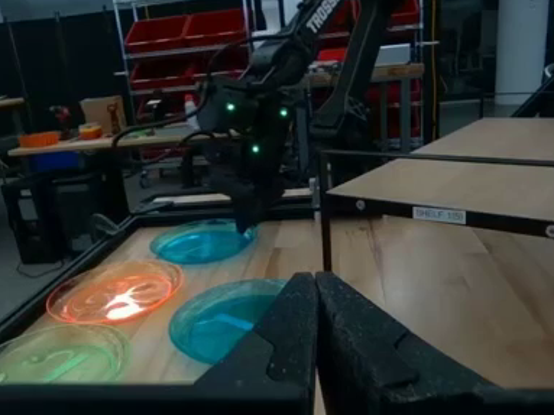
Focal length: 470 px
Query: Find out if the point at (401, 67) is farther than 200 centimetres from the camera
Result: yes
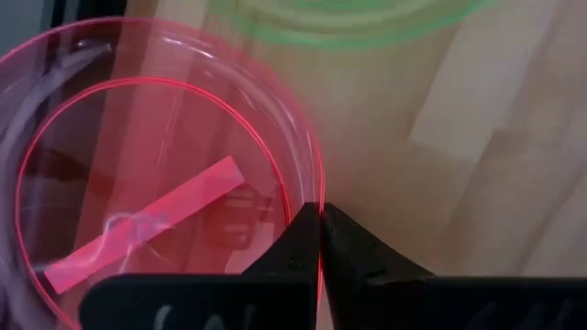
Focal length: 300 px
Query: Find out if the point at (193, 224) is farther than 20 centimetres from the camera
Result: no
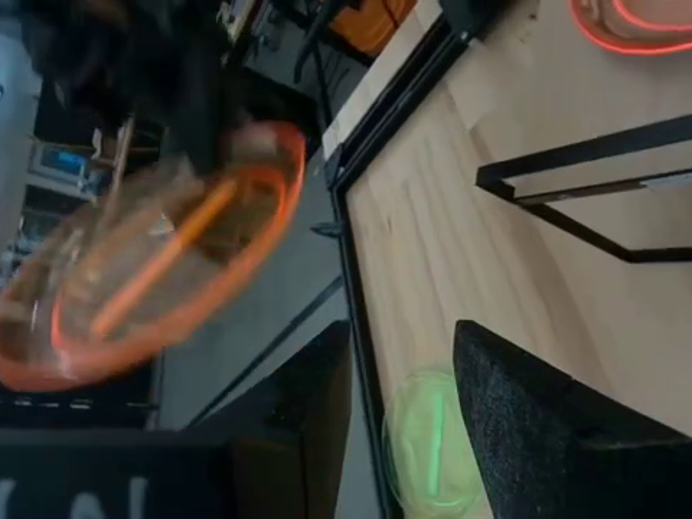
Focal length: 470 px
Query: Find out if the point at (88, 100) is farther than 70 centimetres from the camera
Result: no
